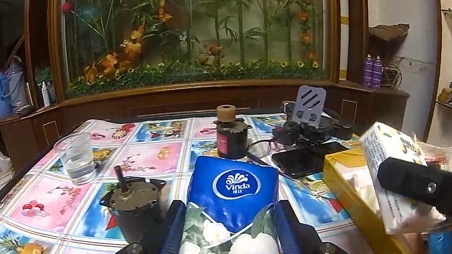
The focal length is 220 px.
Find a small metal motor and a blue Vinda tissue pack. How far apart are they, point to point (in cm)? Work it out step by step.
Small metal motor: at (136, 207), depth ≈ 20.2 cm
Blue Vinda tissue pack: at (232, 214), depth ≈ 10.9 cm
Difference in the image plane ≈ 9.9 cm
Depth difference = 20.2 - 10.9 = 9.3 cm
Distance = sqrt(difference in the image plane^2 + depth difference^2) = sqrt(9.9^2 + 9.3^2) = 13.6 cm
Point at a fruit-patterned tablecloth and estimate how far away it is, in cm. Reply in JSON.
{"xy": [61, 204], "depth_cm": 27.3}
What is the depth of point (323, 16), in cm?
120.7
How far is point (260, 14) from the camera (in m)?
1.196
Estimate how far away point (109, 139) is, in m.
0.499
